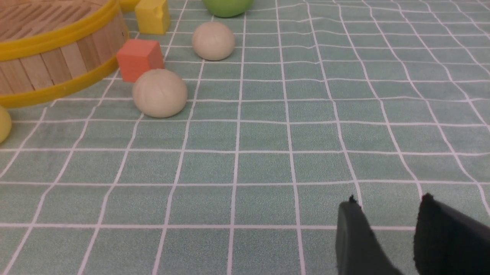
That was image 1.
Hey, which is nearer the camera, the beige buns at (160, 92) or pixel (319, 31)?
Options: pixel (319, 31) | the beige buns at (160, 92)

the beige buns at (160, 92)

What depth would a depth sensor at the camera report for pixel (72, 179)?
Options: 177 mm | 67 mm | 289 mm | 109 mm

289 mm

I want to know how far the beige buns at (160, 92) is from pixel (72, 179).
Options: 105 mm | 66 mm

105 mm

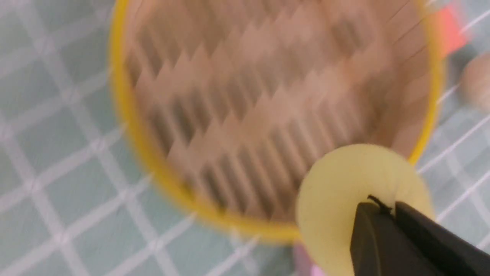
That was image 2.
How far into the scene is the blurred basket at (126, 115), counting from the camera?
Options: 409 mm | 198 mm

198 mm

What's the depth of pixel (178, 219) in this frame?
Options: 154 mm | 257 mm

257 mm

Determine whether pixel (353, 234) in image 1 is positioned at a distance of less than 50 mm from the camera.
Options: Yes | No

No

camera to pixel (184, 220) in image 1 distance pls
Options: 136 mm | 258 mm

258 mm

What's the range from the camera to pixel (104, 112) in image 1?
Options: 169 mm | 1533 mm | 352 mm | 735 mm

352 mm

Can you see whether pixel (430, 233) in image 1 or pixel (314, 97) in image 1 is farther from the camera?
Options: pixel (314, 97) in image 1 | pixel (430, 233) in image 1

pixel (314, 97) in image 1

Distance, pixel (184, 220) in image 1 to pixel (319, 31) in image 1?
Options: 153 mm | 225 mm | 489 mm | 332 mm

332 mm

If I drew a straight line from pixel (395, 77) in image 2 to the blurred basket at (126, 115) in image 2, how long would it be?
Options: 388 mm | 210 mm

210 mm

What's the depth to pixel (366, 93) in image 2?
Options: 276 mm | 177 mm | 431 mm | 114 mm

276 mm

